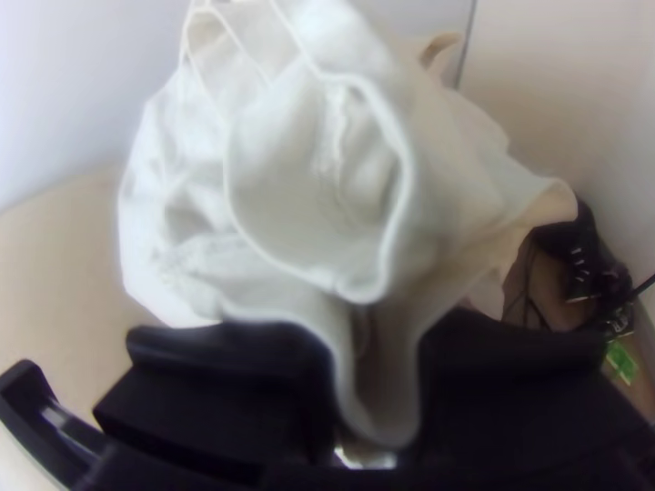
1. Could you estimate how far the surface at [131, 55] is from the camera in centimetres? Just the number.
33.2
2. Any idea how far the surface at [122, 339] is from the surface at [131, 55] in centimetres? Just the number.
38.6
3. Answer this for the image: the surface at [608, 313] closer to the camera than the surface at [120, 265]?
Nope.
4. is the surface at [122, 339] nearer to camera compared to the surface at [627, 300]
Yep.
